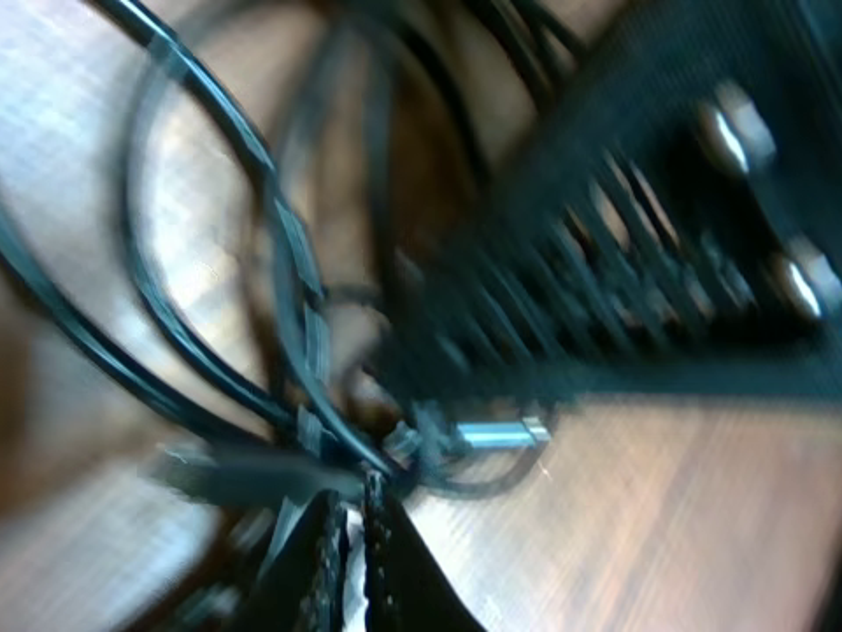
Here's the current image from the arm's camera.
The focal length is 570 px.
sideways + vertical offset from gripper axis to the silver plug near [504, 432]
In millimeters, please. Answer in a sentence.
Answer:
Move 41 millimetres right and 30 millimetres down.
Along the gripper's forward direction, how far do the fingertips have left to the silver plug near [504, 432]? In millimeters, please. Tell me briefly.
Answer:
62 millimetres ahead.
